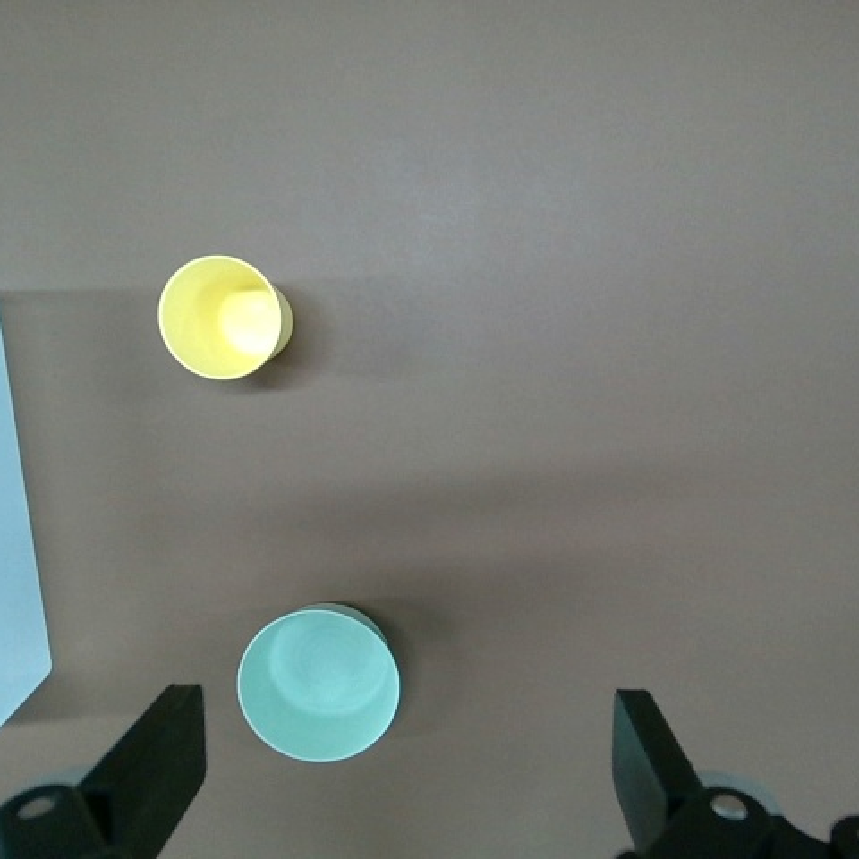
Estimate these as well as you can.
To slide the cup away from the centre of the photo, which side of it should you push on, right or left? right
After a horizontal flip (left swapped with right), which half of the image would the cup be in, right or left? right
